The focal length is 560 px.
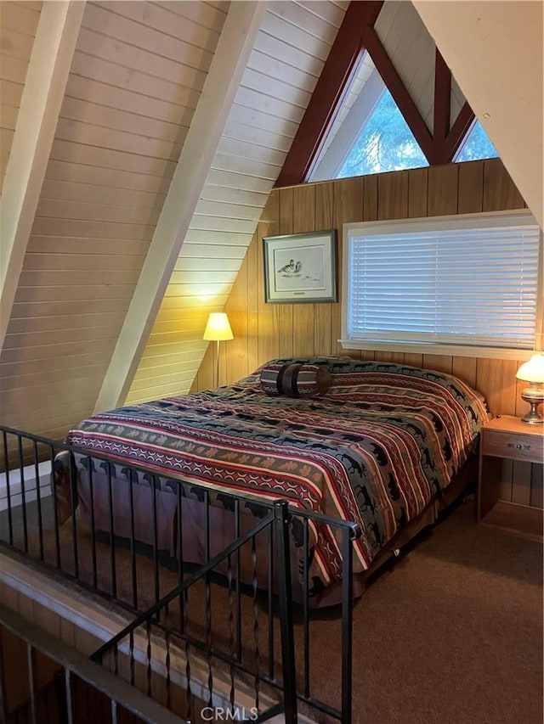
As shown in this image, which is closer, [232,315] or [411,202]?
[411,202]

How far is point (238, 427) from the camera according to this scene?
9.18ft

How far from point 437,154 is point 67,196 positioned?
2262 millimetres

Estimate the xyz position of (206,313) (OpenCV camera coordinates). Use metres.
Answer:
(-0.55, -0.40, 4.69)

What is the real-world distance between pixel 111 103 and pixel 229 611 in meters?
2.44

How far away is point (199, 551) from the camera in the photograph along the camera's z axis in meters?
2.50

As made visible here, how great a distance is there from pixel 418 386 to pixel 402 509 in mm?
1028

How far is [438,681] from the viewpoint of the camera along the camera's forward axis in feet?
6.19

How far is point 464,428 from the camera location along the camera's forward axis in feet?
10.4

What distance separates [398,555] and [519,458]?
0.86 metres

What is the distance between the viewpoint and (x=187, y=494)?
2.48 m

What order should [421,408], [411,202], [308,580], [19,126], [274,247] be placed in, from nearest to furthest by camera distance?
[308,580] < [19,126] < [421,408] < [411,202] < [274,247]

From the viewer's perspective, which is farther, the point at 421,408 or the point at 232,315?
the point at 232,315

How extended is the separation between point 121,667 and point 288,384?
182cm

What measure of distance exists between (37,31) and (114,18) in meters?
0.35

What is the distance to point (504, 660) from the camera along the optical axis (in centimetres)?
200

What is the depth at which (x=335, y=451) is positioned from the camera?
7.77 feet

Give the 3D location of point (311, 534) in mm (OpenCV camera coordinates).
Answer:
(147, 641, 2094)

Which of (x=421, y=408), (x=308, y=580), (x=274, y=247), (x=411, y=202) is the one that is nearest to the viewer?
(x=308, y=580)

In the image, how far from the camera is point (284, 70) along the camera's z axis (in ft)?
11.7

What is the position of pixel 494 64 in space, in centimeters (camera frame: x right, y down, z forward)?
(32, -43, 82)

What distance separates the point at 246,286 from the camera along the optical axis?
15.3 feet

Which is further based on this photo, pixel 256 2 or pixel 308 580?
pixel 256 2
